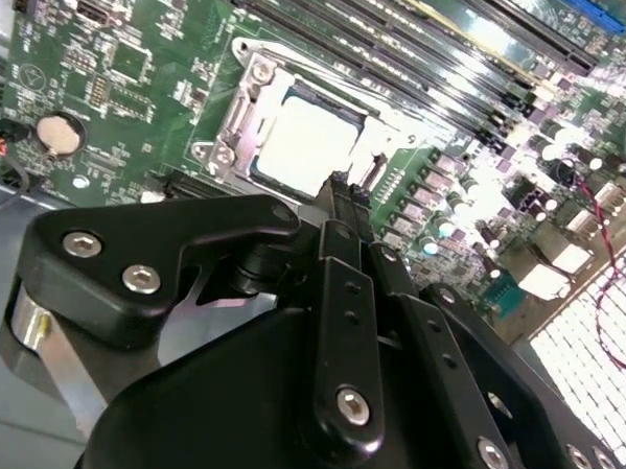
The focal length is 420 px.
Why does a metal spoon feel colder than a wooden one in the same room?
Metal conducts heat away from your hand faster than wood does, so it feels colder.
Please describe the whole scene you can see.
A black mechanical hand with several screwed-together finger segments reaches over a green circuit board. The board has a square metal-topped chip in a metal frame, long dark slots beside it and many small components. Red wires and a pale perforated surface are visible on the right.
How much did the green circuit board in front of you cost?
I can't tell what the circuit board cost just by looking at it.
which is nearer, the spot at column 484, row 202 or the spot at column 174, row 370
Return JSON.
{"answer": "spot at column 174, row 370"}
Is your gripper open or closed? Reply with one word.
Closed
